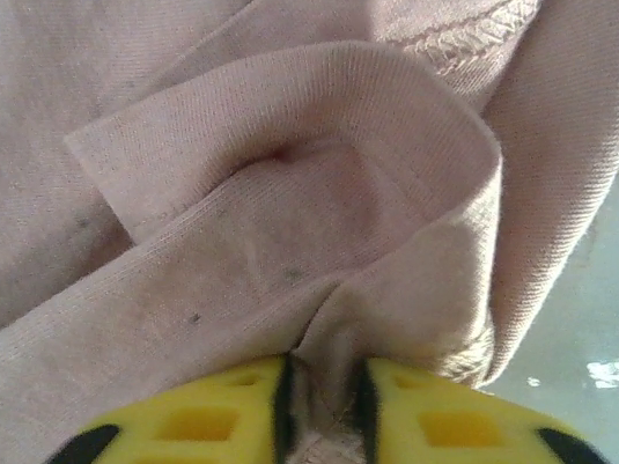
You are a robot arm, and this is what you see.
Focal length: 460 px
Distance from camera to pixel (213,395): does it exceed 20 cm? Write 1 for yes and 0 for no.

0

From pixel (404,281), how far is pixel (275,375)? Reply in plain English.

About 3 cm apart.

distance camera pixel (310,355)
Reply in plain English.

Around 9 cm.

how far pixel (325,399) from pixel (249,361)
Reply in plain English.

Looks like 2 cm.

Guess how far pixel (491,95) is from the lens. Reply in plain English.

The depth is 9 cm.

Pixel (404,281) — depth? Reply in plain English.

8 cm from the camera.

